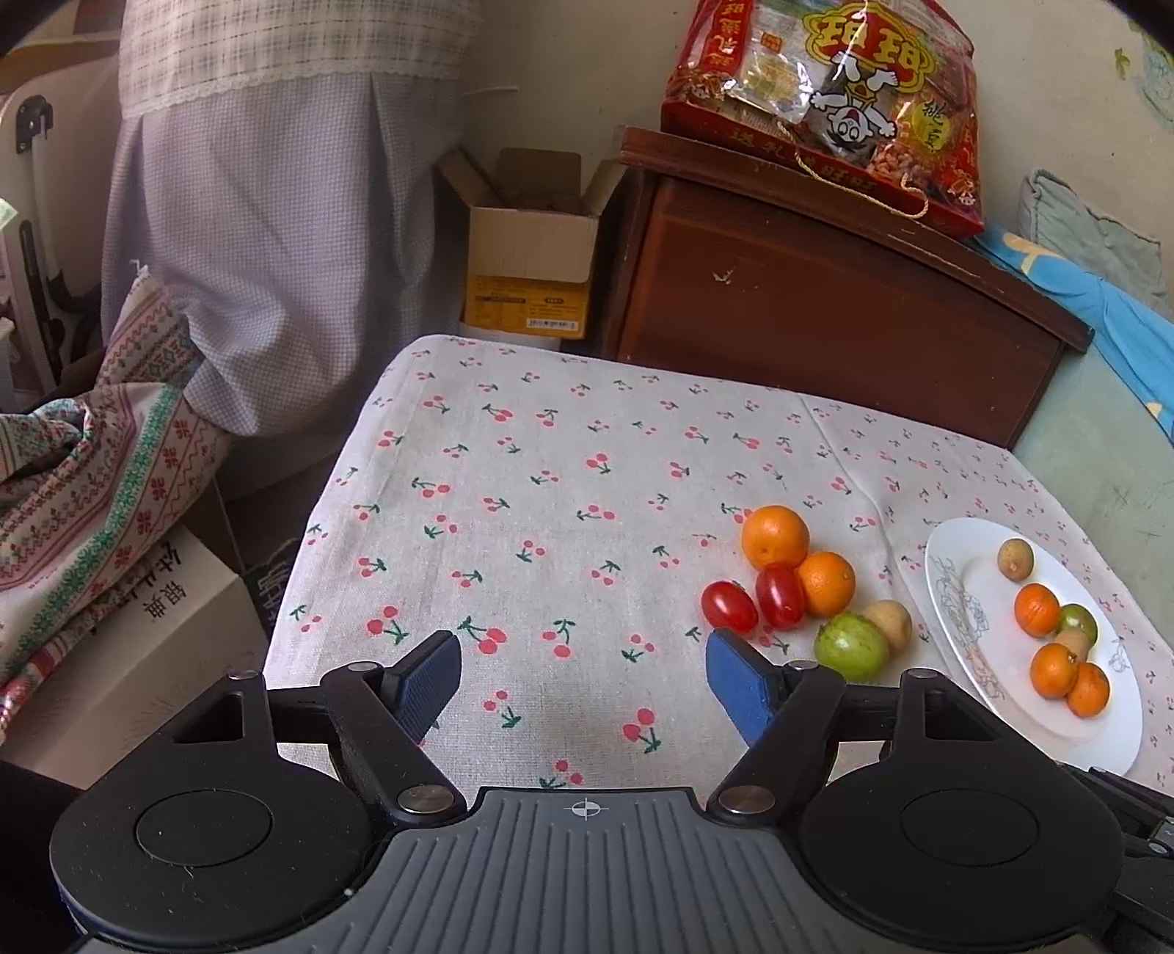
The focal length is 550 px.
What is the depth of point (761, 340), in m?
0.409
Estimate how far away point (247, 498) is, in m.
0.486
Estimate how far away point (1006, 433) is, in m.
0.454
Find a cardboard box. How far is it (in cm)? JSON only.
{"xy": [532, 227], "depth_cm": 47.1}
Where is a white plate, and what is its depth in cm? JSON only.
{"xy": [972, 597], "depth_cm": 26.0}
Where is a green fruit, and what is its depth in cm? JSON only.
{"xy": [850, 643], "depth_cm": 19.9}
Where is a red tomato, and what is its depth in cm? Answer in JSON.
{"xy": [727, 607], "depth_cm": 21.4}
